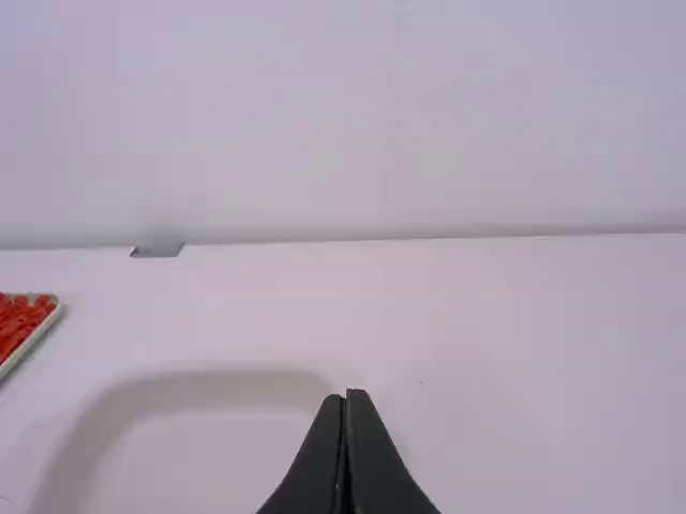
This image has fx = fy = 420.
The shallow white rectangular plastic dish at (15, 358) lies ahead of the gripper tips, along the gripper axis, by 231mm.
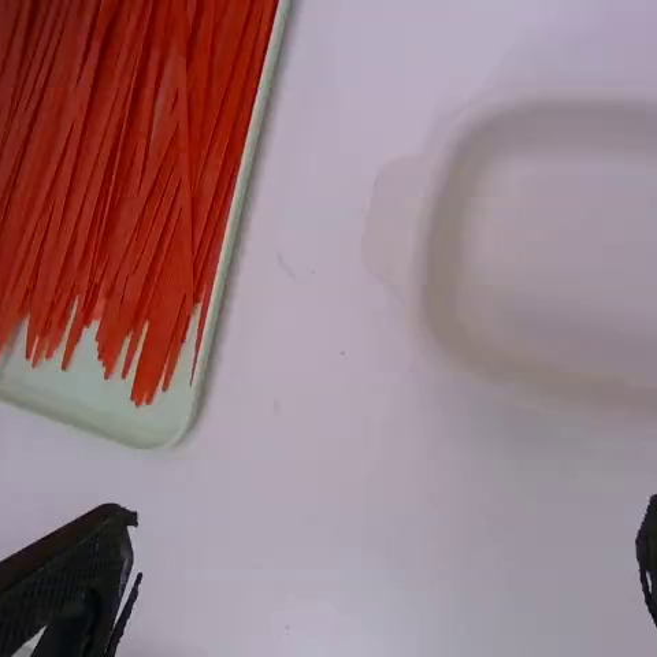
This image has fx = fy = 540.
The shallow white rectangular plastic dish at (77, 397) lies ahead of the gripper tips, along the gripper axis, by 218mm.
